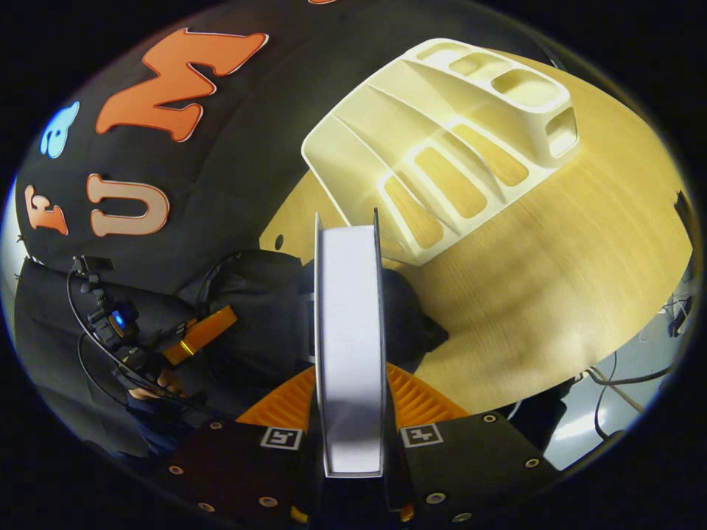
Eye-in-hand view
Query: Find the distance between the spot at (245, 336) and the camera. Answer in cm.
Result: 27.3 centimeters
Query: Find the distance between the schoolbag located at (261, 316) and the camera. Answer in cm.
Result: 28.9 centimeters
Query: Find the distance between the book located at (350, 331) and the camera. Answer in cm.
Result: 11.1 centimeters
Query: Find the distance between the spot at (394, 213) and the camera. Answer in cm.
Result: 40.6 centimeters
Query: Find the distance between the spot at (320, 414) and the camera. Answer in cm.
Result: 8.8 centimeters
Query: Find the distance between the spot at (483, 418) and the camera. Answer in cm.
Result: 6.2 centimeters
